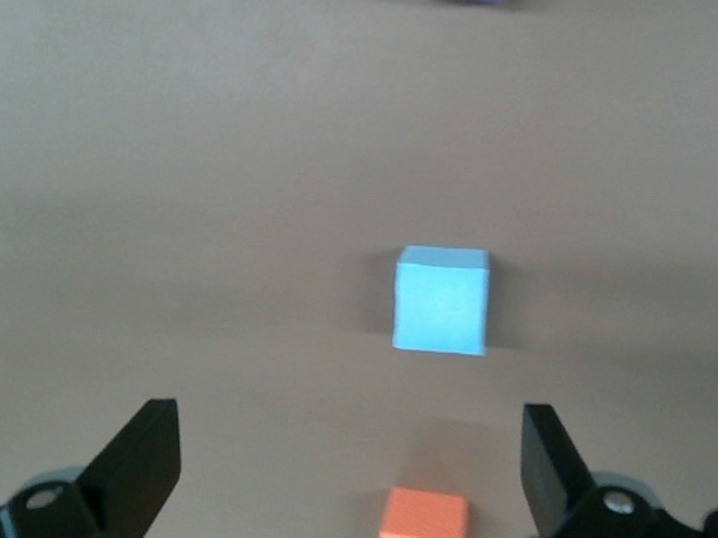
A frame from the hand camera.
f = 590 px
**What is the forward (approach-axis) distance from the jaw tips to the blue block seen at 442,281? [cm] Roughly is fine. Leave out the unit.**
23

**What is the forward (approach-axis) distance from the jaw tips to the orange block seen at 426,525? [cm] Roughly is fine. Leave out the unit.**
25

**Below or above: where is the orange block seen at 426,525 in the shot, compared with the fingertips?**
Below.

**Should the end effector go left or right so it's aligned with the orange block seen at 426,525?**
right

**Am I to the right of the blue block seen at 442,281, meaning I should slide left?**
No.

